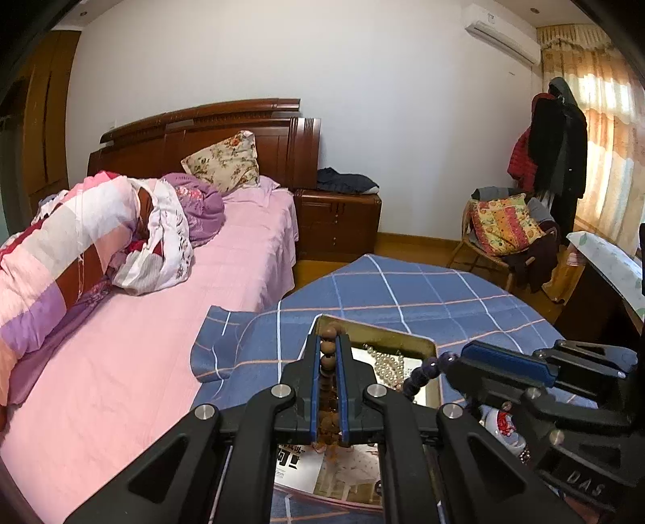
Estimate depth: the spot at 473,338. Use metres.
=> about 0.326 m
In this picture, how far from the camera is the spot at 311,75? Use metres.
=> about 1.293 m
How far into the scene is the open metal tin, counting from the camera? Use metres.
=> about 0.283 m
